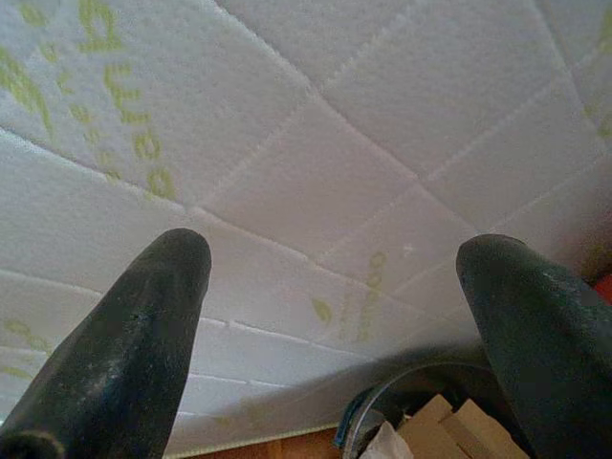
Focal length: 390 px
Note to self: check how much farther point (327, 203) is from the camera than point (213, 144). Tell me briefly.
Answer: My estimate is 5.2 centimeters.
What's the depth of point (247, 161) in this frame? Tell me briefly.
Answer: Roughly 21.7 centimeters from the viewpoint.
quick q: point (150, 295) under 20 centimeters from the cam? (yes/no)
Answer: yes
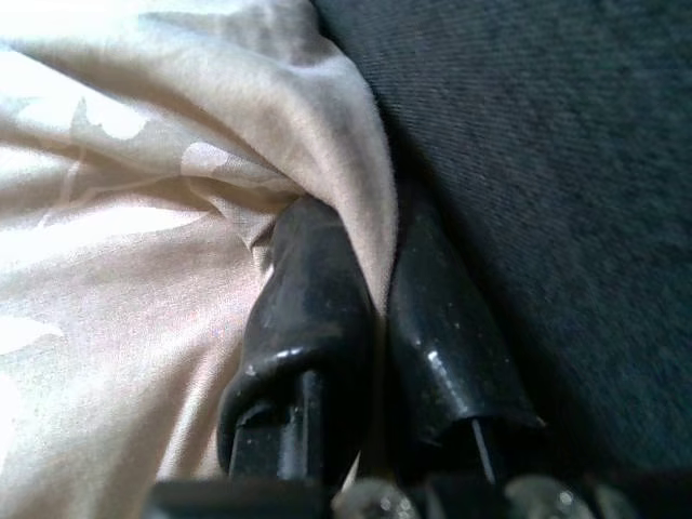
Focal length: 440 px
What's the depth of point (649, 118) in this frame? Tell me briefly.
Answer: Roughly 6.8 centimeters from the viewpoint.
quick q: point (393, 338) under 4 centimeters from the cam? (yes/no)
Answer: no
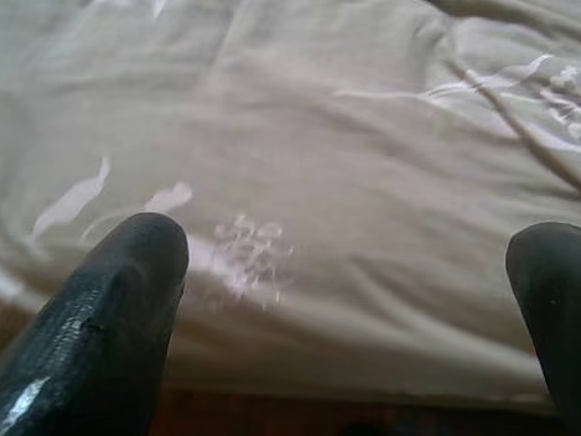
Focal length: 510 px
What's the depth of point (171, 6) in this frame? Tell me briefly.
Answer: Roughly 37.2 centimeters from the viewpoint.
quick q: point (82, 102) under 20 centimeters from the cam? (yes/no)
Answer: no
